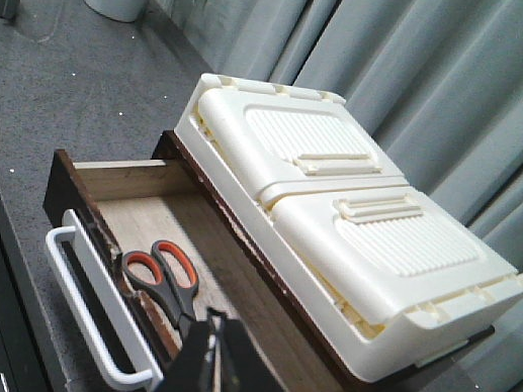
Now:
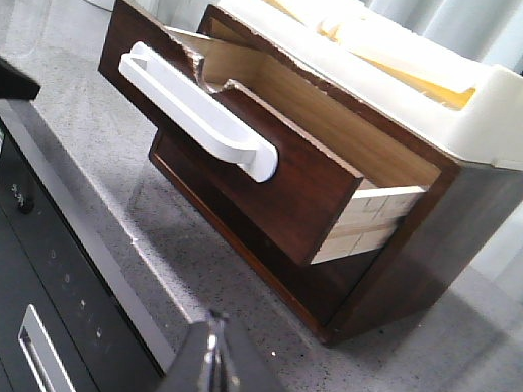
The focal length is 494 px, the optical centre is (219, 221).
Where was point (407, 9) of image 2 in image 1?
[412, 67]
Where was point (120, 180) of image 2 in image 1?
hidden
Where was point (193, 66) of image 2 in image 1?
[111, 260]
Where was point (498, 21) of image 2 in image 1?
[505, 99]
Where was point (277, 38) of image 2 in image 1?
[218, 191]
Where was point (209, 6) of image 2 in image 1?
[164, 133]
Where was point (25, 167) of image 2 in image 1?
out of view
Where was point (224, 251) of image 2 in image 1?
hidden
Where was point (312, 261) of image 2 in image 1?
out of view
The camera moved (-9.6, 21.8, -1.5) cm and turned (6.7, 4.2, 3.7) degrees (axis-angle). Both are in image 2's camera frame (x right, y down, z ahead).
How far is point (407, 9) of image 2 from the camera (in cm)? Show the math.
Match in image 1: (412, 67)
Lens distortion: small
With the camera's turn undone = (412, 67) rotated by (-6.7, -4.2, -3.7) degrees = (358, 121)
Disparity in y = 121 - 9 = 112 px
Pixels from centre = 121 - 221 = -100 px
Depth = (focal length * move down - pixels from centre * move ahead) / disparity = (494 * 21.8 - (-100) * (-1.5)) / 112 = (10769.2 - 150) / 112 = 10619.2 / 112 = 94.8 cm
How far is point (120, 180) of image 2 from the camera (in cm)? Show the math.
Match in image 1: hidden, so can't triangulate
Depth by eye ≈ 58.5 cm
